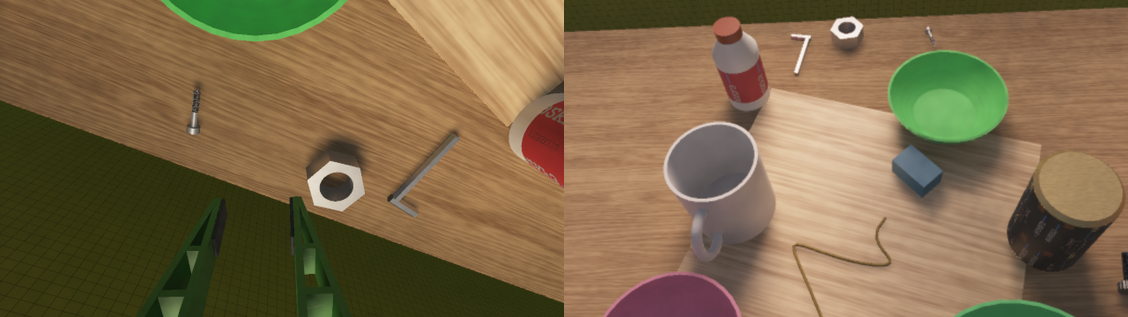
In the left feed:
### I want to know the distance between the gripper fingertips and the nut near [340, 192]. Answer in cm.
That's about 16.0 centimetres.

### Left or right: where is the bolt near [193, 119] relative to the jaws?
left

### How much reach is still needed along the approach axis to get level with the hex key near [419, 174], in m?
Roughly 0.129 metres.

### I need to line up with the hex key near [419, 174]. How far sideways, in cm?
I'd say 11.3 centimetres to the right.

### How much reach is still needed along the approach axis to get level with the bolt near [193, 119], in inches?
About 5.2 inches, forward only.

